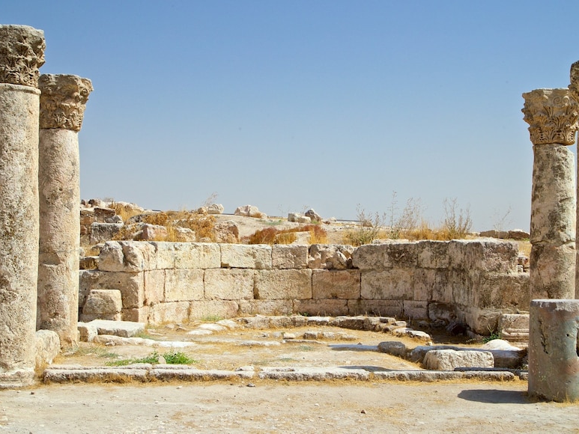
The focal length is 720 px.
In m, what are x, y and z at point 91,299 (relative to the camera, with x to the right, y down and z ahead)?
(-3.52, 1.48, 12.78)

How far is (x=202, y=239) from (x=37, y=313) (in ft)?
24.4

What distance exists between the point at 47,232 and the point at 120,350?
6.61 ft

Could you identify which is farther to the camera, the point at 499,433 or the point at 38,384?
the point at 38,384

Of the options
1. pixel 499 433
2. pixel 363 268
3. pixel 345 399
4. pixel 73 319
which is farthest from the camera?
pixel 363 268

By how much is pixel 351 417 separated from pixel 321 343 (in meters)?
5.41

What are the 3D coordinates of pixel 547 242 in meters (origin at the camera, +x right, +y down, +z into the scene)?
(3.84, 0.38, 10.82)

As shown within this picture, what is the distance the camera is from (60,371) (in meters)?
8.23

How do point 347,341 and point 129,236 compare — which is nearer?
point 347,341

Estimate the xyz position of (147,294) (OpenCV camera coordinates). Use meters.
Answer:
(-2.70, 1.48, 13.70)

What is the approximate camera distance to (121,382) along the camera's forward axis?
8.25 metres

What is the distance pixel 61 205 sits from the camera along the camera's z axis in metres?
10.3

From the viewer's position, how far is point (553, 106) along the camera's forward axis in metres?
10.9

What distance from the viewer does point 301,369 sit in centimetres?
890

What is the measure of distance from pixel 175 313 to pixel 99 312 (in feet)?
7.25

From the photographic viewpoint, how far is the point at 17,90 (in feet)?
26.1

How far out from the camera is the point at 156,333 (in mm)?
12867

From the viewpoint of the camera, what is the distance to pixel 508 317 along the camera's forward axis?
12.5 meters

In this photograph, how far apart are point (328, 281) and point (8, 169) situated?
30.9ft

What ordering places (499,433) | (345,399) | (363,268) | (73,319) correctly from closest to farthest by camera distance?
(499,433), (345,399), (73,319), (363,268)

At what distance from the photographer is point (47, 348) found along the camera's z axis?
356 inches

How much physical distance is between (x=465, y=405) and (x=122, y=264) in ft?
24.2

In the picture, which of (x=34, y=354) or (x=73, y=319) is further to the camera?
(x=73, y=319)
